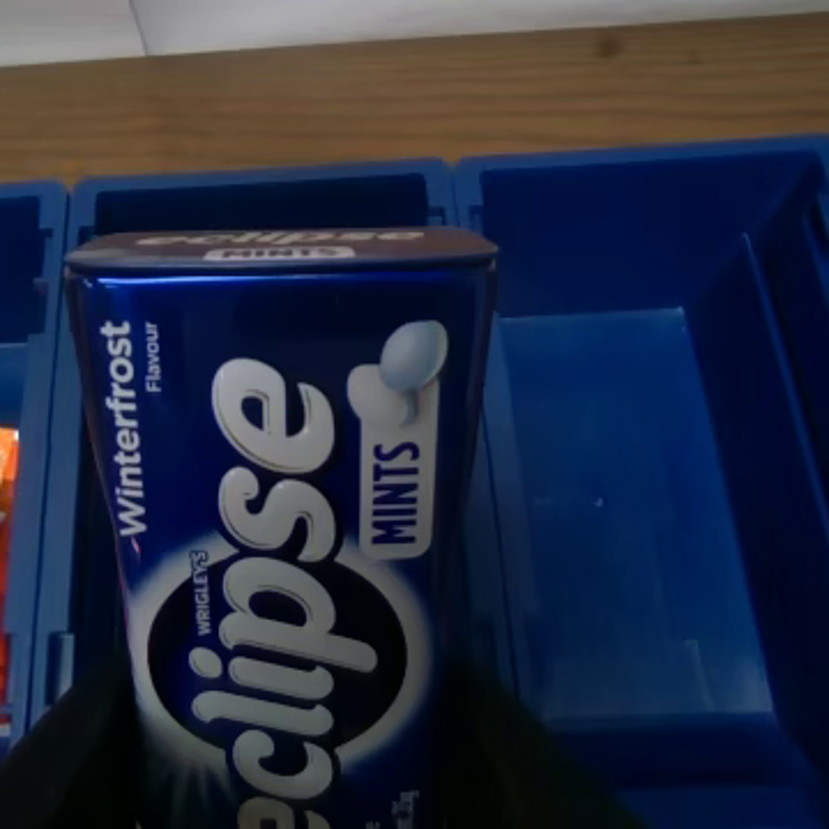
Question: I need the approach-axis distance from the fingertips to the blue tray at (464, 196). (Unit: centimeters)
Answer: About 12.2 centimeters, forward only.

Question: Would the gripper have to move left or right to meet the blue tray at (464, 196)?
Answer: From what I can see, right.

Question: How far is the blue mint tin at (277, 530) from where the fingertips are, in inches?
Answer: Around 1.4 inches to the blue mint tin at (277, 530).

